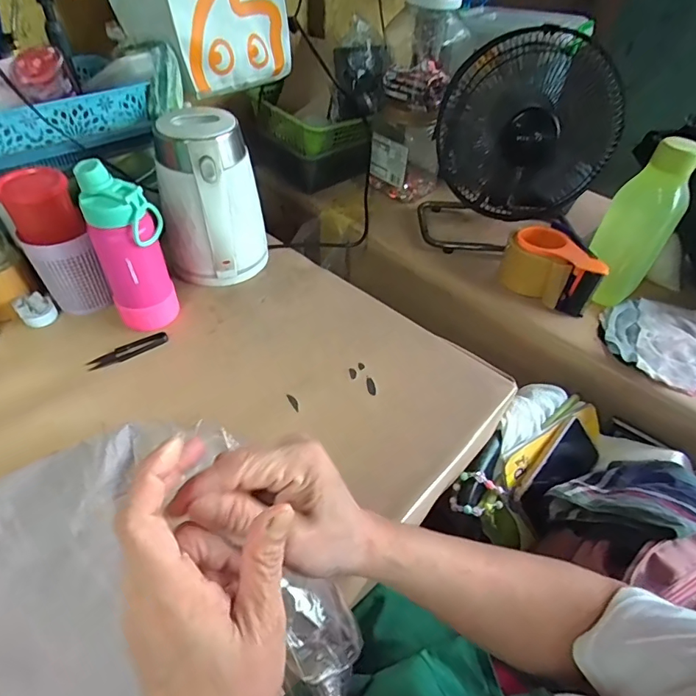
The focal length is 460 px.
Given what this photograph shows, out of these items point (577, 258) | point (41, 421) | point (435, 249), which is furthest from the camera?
point (435, 249)

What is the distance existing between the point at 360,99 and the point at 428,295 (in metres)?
0.43

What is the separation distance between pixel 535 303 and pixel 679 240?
25.1 cm

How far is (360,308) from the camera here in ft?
2.21

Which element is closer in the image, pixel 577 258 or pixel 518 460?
pixel 518 460

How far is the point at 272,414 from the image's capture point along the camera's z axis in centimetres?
54.5

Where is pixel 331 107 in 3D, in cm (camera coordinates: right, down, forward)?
(-3.4, -48.9, 94.0)

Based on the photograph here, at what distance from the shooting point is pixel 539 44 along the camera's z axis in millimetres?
678

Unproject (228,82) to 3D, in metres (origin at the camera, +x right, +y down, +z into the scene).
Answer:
(-0.190, -0.424, 0.737)

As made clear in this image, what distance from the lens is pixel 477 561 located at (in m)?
0.32

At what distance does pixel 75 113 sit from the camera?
61.4 cm

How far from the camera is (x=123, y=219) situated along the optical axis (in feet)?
1.71

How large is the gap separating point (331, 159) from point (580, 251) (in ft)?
1.65

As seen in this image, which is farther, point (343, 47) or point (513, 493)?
point (343, 47)

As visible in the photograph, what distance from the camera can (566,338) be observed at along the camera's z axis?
0.71m

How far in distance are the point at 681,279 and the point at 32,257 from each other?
3.273 ft

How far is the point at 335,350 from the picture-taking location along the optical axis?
0.62 metres

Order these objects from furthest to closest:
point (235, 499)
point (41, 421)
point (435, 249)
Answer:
point (435, 249) > point (41, 421) > point (235, 499)

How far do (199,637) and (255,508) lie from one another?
0.224ft

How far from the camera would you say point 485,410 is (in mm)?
575

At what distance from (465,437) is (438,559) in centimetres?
26.7

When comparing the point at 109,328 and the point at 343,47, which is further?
the point at 343,47

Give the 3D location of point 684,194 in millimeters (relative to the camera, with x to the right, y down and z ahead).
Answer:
(458, -209, 629)
